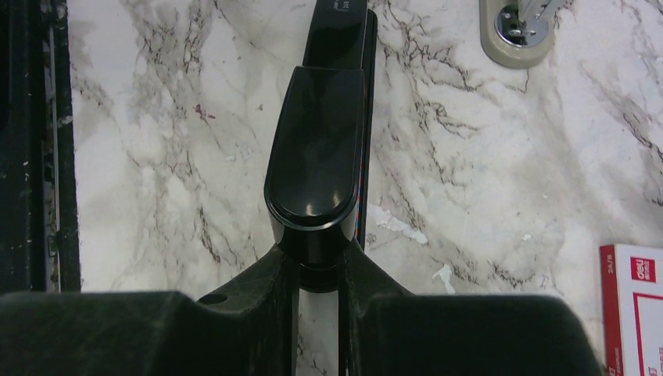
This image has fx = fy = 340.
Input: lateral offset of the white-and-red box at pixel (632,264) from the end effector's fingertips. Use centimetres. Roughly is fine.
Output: right: 14 cm
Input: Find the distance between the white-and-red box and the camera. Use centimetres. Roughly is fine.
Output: 15 cm
